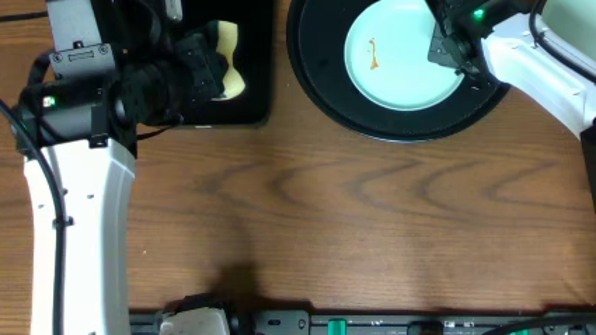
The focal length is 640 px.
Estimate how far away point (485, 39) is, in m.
0.635
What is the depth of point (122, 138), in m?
0.486
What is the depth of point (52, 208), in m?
0.438
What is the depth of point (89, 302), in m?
0.412
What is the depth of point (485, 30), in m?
0.641
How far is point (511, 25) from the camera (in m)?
0.633
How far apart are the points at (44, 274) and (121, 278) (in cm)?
5.1
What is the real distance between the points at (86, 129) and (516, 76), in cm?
37.9
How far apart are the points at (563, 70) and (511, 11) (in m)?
0.116
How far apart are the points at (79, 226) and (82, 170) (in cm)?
4.0
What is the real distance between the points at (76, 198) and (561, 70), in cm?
39.5
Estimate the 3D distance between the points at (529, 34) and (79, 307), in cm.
43.5
